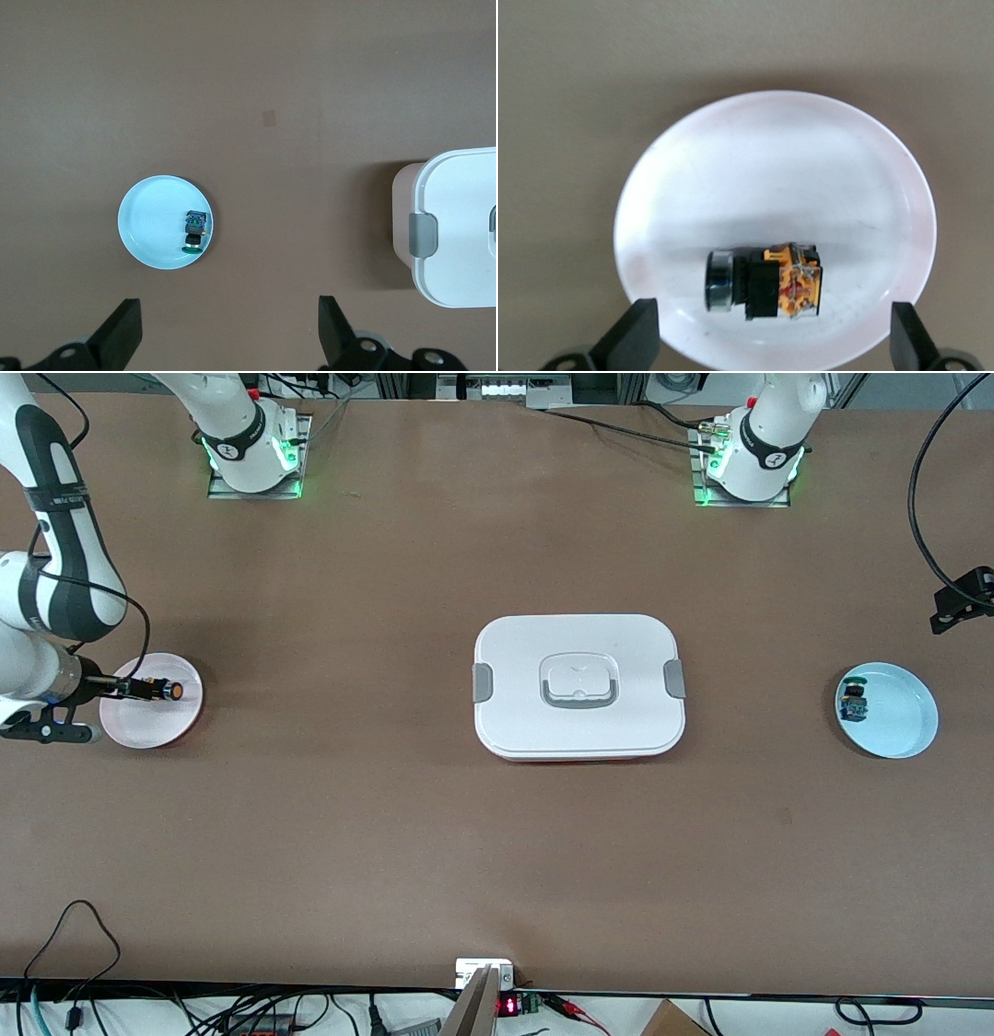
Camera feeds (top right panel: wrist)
Is the separation between the switch at pixel column 766, row 282 and the tool tip below 0.083 meters? Answer in JSON.
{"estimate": true}

Current distance from fingertips to the plate at pixel column 772, row 167? Report lengths in m. Answer in JSON.
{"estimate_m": 0.091}

